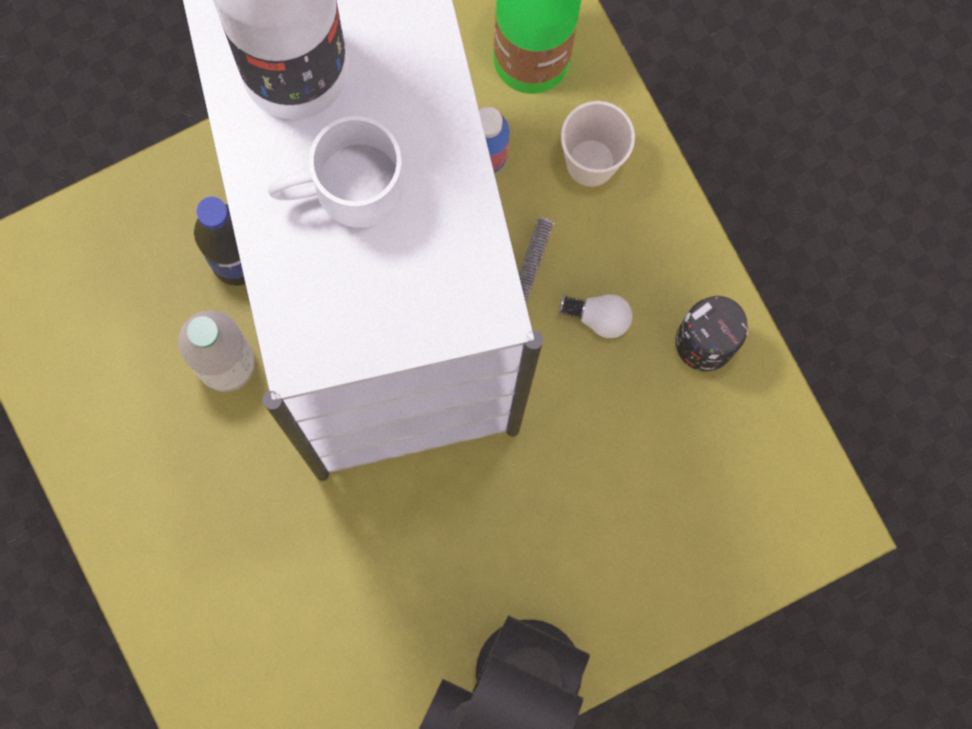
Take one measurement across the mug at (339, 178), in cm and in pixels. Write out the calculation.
Physical span ≈ 8.1 cm
Edges: (327, 213), (362, 117)
Apparent span = √((362 − 327)² + (213 − 117)²) = 102 px
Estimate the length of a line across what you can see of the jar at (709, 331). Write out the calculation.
Physical span ≈ 6.5 cm
Edges: (688, 313), (734, 353)
Apparent span = √((734 − 688)² + (353 − 313)²) = 61 px
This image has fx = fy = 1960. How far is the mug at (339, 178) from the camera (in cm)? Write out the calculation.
Depth = focal length × physical span ÷ apparent span = 1960 × 8.1 ÷ 102 = 155.6 cm
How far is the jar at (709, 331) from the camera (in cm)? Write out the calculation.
Depth = focal length × physical span ÷ apparent span = 1960 × 6.5 ÷ 61 = 208.9 cm
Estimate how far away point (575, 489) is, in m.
2.147
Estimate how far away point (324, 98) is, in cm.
156.8
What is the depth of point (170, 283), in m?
2.176
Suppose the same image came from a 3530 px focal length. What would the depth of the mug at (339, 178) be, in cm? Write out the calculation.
Depth = focal length × physical span ÷ apparent span = 3530 × 8.1 ÷ 102 = 280.3 cm
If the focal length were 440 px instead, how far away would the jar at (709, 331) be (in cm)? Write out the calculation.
Depth = focal length × physical span ÷ apparent span = 440 × 6.5 ÷ 61 = 46.9 cm
